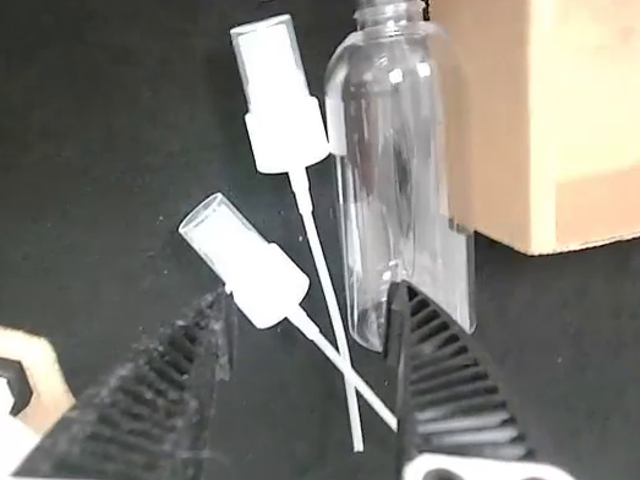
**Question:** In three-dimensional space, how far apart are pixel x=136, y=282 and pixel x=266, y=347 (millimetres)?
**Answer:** 51

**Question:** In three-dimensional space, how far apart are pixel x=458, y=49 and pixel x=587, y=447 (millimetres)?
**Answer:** 195

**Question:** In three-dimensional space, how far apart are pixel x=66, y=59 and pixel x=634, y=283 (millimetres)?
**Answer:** 232

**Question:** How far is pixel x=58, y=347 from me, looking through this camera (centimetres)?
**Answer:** 17.8

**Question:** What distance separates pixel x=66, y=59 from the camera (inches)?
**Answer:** 6.1

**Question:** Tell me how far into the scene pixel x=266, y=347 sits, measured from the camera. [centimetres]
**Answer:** 19.9

